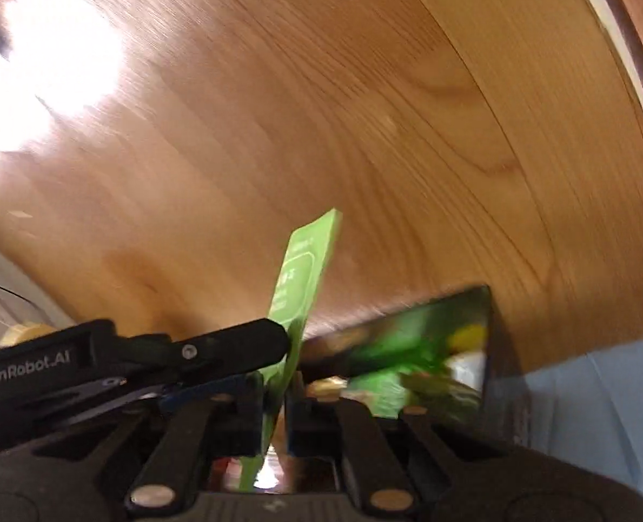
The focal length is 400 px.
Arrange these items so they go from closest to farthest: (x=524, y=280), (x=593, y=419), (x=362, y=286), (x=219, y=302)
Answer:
(x=593, y=419) → (x=524, y=280) → (x=362, y=286) → (x=219, y=302)

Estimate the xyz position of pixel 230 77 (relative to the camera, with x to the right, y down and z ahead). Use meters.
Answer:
(-0.057, -0.123, 0.243)

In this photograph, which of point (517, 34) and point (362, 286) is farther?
point (362, 286)

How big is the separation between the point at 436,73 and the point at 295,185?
126mm

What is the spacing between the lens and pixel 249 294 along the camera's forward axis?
36.7 centimetres

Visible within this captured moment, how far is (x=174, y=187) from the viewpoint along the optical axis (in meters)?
0.32

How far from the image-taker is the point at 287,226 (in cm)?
30.6

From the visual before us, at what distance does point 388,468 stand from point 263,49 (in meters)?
0.24

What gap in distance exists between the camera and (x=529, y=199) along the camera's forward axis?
225 mm

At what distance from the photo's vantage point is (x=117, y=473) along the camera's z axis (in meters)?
0.06

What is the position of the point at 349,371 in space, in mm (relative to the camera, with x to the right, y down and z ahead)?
(18, 67, 239)

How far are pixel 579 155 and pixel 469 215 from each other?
0.08 meters

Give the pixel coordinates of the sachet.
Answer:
(304, 285)

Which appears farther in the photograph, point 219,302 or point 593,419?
point 219,302

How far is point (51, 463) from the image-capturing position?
52 mm

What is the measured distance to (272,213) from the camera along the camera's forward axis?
0.994 feet

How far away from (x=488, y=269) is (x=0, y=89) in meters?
0.51

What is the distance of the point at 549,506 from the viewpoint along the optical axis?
0.160ft
